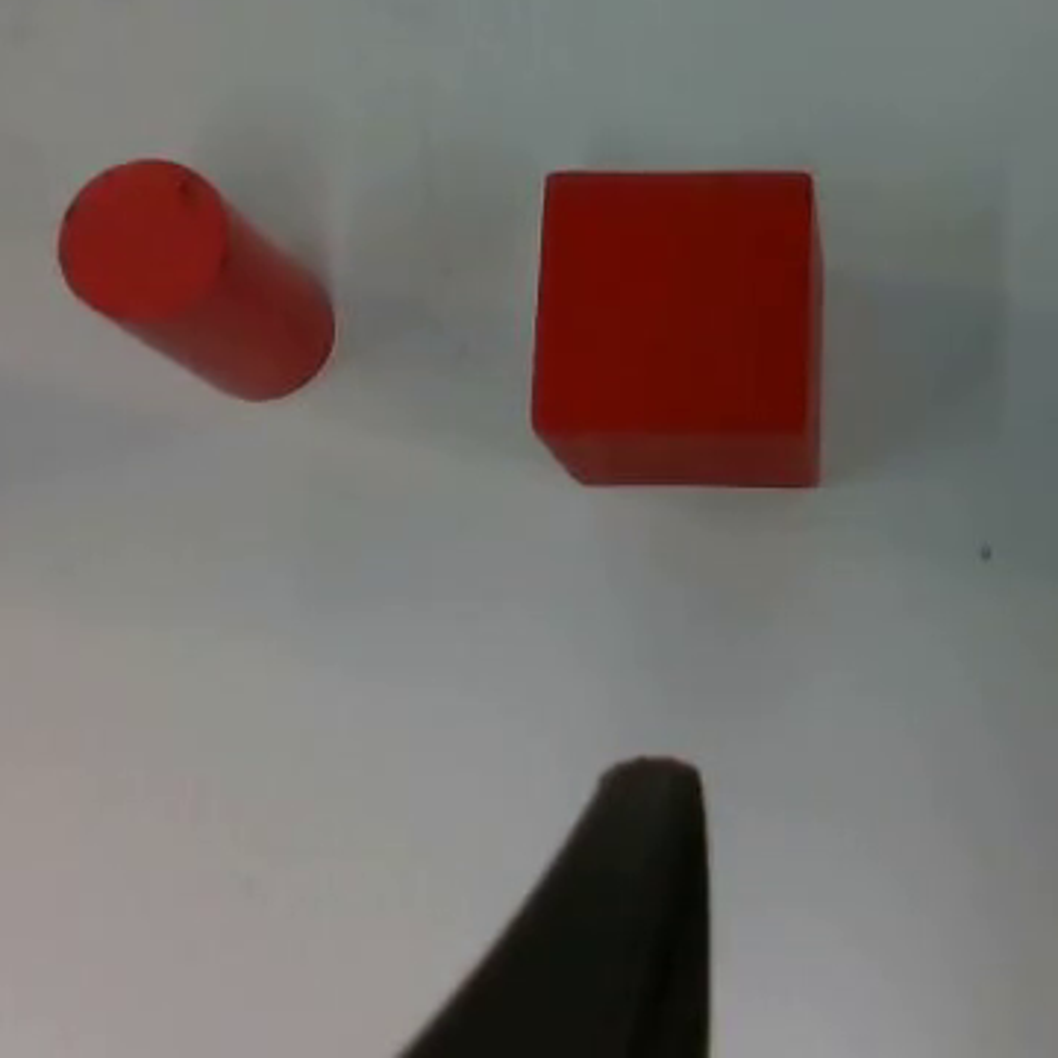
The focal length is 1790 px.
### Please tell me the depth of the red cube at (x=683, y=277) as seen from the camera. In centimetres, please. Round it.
That's 30 centimetres.

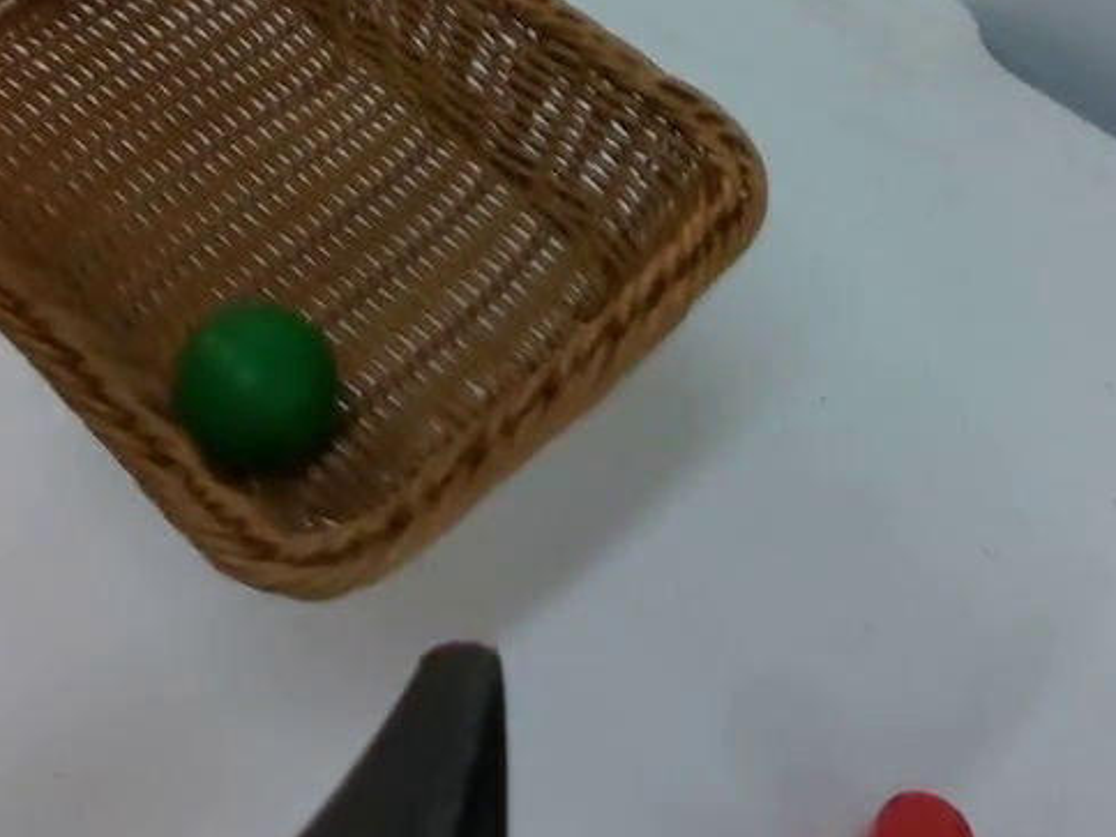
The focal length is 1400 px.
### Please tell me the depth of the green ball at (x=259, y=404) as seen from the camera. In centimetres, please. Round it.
That's 45 centimetres.

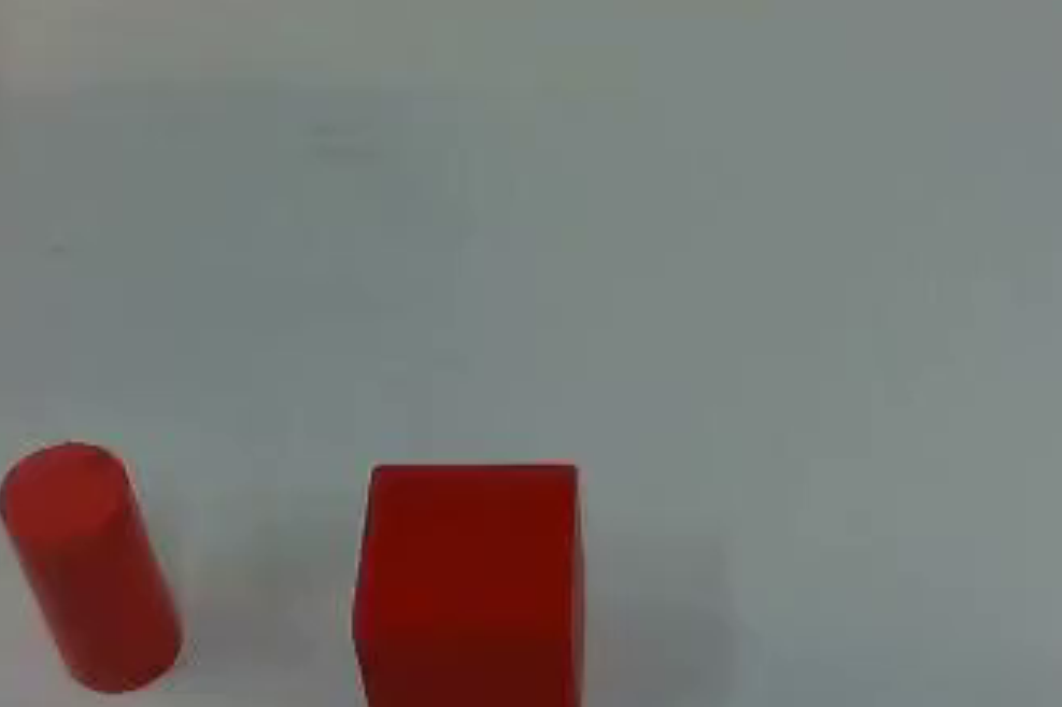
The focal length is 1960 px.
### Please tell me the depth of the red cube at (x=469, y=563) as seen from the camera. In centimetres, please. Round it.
That's 42 centimetres.

